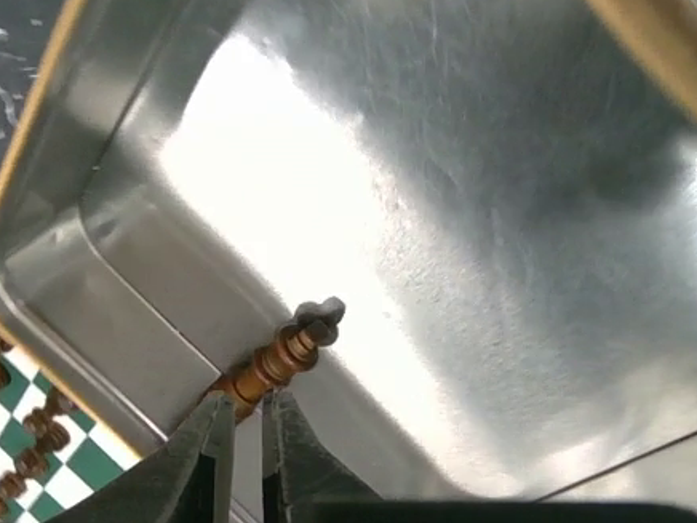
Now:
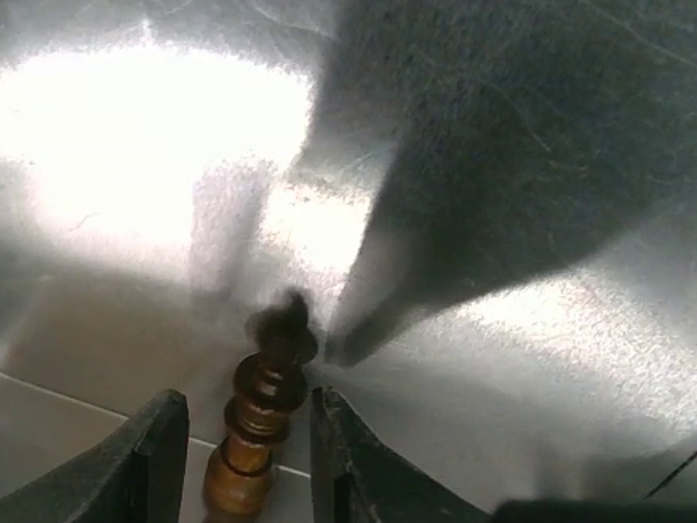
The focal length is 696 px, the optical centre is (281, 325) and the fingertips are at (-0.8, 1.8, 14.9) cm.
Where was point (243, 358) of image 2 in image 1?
[285, 324]
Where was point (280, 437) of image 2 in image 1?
[279, 384]
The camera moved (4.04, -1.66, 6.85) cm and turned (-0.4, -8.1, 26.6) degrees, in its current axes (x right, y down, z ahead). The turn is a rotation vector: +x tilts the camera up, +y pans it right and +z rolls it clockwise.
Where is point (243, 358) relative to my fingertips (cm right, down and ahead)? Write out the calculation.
In image 1: (285, 324)
Lens distortion: small
Corrected for the turn = (285, 324) rotated by (0.4, 8.1, -26.6) degrees = (379, 295)
Parallax in x = 379 - 243 = 136 px
Pixels from centre = 379 - 281 = 98 px
Depth = (focal length * move right - pixels from centre * move ahead) / parallax = (696 * 4.04 - 98 * 6.85) / 136 = (2811.84 - 671.3) / 136 = 2140.54 / 136 = 15.7 cm
Right of the camera = (x - centre x) * depth / focal length = (243 - 281) * 15.7 / 696 = -0.9 cm
Down from the camera = (y - centre y) * depth / focal length = (358 - 325) * 15.7 / 696 = 0.7 cm
From the fingertips = (right, down, depth) - fingertips = (-0.9, 0.7, 15.7) - (-0.8, 1.8, 14.9) = (-0.1, -1.1, 0.8) cm
If I closed now, would that point be between the fingertips? maybe
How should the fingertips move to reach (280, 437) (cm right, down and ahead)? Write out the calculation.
In image 1: (279, 384)
Lens distortion: small
Corrected for the turn = (279, 384) rotated by (0.4, 8.1, -26.6) degrees = (400, 352)
Parallax in x = 400 - 280 = 120 px
Pixels from centre = 400 - 281 = 119 px
Depth = (focal length * move right - pixels from centre * move ahead) / parallax = (696 * 4.04 - 119 * 6.85) / 120 = (2811.84 - 815.15) / 120 = 1996.69 / 120 = 16.6 cm
Right of the camera = (x - centre x) * depth / focal length = (280 - 281) * 16.6 / 696 = 0.0 cm
Down from the camera = (y - centre y) * depth / focal length = (437 - 325) * 16.6 / 696 = 2.7 cm
From the fingertips = (right, down, depth) - fingertips = (0.0, 2.7, 16.6) - (-0.8, 1.8, 14.9) = (0.8, 0.9, 1.7) cm
If I closed now, would that point be between the fingertips? no
